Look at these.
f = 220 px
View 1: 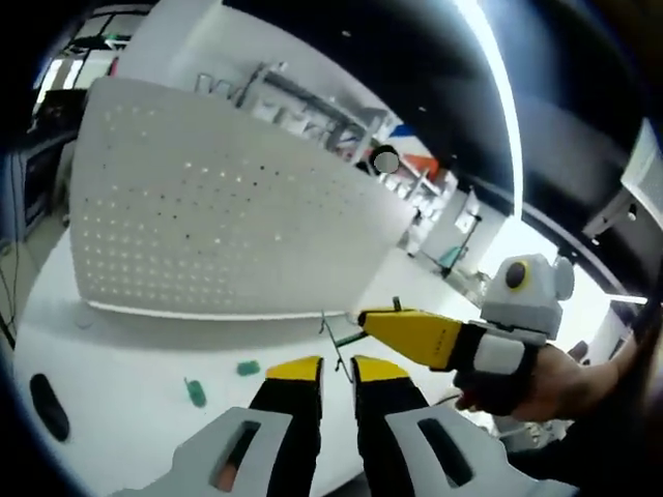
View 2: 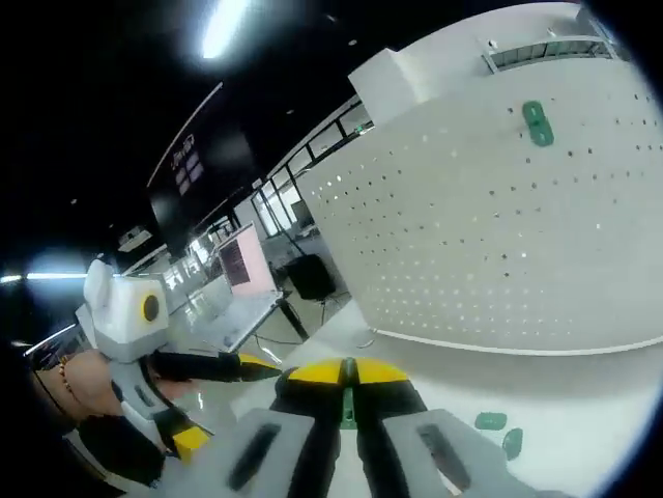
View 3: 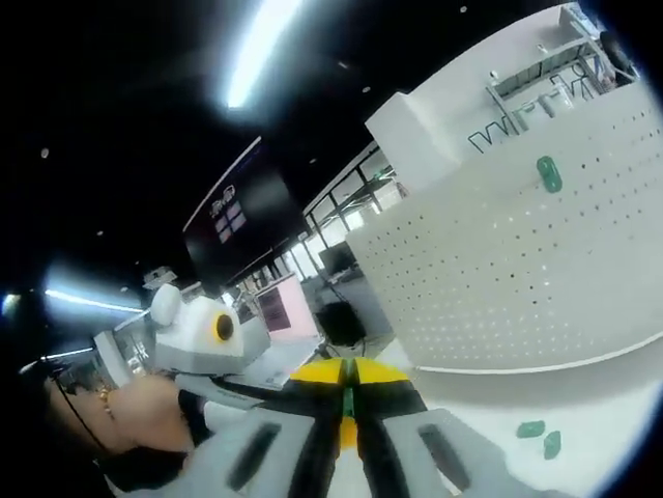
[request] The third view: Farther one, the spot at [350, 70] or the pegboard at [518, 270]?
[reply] the spot at [350, 70]
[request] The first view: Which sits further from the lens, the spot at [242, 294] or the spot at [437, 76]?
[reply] the spot at [437, 76]
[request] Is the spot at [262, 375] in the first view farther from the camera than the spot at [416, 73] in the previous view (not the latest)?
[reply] no
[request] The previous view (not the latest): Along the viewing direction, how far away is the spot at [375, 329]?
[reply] 486 mm
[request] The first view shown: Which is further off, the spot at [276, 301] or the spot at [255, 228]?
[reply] the spot at [276, 301]
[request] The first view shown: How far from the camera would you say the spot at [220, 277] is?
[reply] 348 mm
